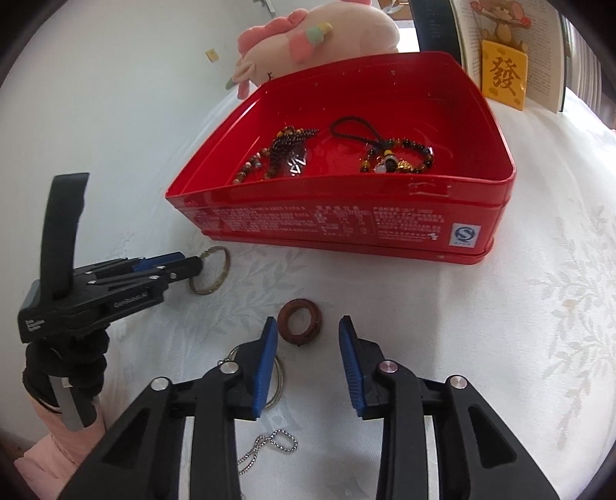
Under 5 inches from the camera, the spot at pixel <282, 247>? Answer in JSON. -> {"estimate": false}
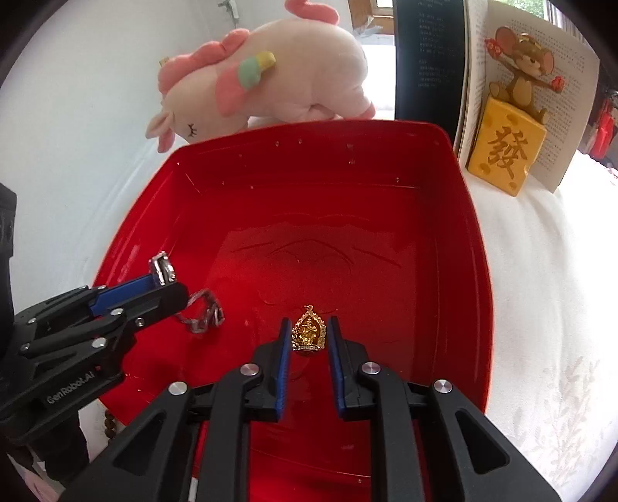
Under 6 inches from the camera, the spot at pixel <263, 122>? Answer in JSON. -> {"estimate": false}
